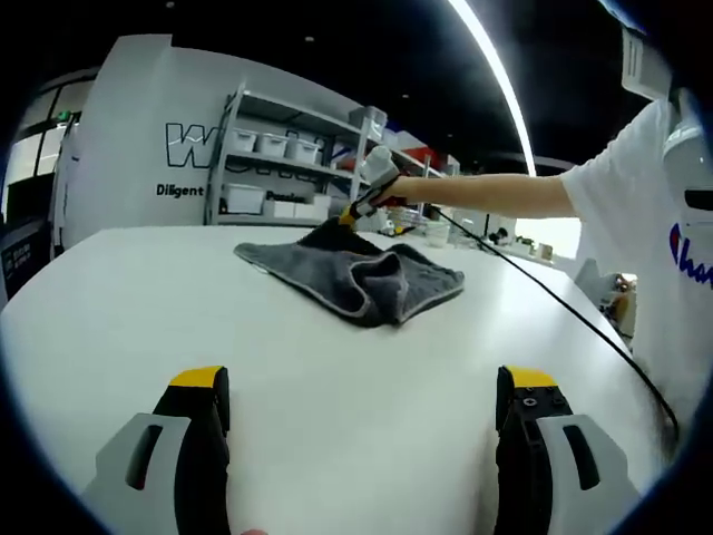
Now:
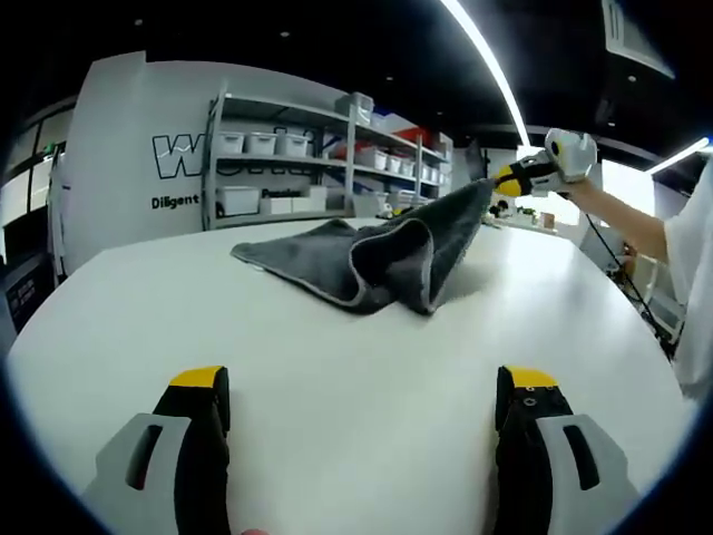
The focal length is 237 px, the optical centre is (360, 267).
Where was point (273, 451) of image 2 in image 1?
[279, 451]
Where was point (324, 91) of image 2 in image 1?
[340, 101]
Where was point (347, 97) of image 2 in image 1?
[361, 109]
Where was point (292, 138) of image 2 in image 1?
[303, 144]
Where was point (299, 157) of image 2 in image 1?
[307, 164]
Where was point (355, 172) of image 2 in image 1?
[361, 185]
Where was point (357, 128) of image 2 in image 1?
[368, 142]
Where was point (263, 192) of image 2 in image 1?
[268, 193]
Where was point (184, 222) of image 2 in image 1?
[186, 213]
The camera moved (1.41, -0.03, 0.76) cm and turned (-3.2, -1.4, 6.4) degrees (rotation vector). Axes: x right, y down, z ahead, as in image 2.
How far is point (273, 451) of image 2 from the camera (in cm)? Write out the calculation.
In image 1: (279, 451)
Lens distortion: too large to triangulate
Depth by eye ≈ 8.0 cm
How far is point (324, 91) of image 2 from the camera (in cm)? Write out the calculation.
In image 1: (340, 101)
Lens distortion: too large to triangulate
Depth by eye ≈ 270.9 cm
